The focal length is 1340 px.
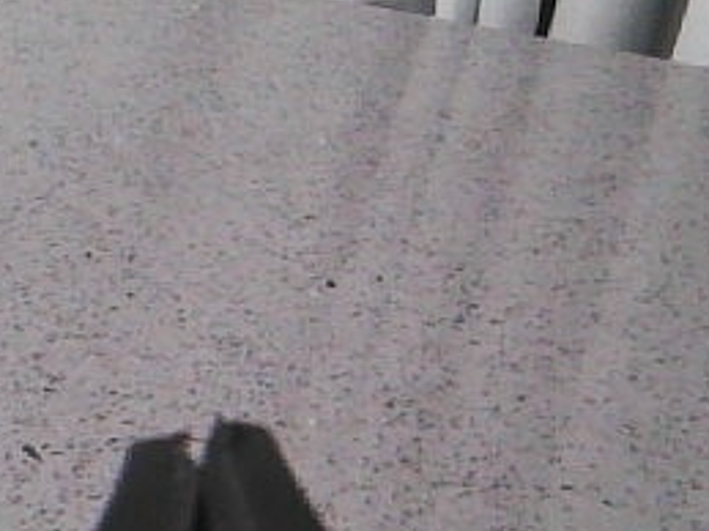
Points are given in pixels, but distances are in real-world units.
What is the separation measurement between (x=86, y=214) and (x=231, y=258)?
2.00 inches

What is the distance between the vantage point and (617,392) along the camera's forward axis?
0.39 metres

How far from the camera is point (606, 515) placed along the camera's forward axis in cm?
34.3

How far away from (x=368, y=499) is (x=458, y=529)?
0.02m

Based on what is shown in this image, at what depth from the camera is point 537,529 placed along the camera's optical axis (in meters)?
0.34

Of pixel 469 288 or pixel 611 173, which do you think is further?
pixel 611 173

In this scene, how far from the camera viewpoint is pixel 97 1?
58.3 cm

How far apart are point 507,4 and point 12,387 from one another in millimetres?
384

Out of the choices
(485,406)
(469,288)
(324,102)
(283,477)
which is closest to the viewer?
(283,477)

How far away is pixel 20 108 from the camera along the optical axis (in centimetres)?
48.5

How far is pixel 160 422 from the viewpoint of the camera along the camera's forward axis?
13.46 inches

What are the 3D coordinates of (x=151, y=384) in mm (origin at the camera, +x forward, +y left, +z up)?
(354, 54, -32)

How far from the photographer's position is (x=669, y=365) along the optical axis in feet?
1.33

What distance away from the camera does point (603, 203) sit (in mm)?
489

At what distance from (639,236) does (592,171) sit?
0.157 ft

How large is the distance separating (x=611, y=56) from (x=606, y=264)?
18.9 cm

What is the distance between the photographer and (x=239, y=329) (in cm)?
38.4

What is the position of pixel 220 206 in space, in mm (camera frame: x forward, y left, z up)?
(444, 45, 19)

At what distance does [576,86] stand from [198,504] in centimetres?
50.1

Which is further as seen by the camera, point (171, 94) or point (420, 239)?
point (171, 94)

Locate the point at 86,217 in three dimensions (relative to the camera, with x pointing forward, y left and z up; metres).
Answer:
(0.425, 0.086, 0.015)

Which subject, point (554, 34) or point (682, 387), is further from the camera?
point (554, 34)

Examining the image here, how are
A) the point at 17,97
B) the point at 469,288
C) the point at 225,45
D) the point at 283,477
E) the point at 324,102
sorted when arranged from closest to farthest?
the point at 283,477 → the point at 469,288 → the point at 17,97 → the point at 324,102 → the point at 225,45
